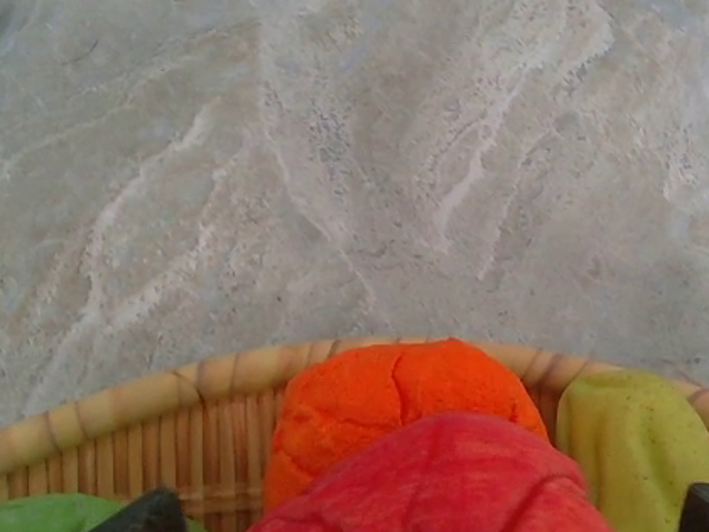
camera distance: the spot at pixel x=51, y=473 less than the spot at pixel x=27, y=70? Yes.
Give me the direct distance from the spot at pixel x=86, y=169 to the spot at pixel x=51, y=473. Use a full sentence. The direct distance between the spot at pixel x=86, y=169 and the spot at pixel x=51, y=473 works out to 9.0 cm.
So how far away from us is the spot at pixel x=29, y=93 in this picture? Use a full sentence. Relative to the camera, the spot at pixel x=29, y=93 sits at a depth of 20.6 cm.
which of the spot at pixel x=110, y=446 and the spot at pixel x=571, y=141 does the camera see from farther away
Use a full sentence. Of the spot at pixel x=110, y=446 and the spot at pixel x=571, y=141, the one with the larger depth is the spot at pixel x=571, y=141.
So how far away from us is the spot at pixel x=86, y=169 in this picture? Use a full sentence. The spot at pixel x=86, y=169 has a depth from the camera of 20.0 cm.
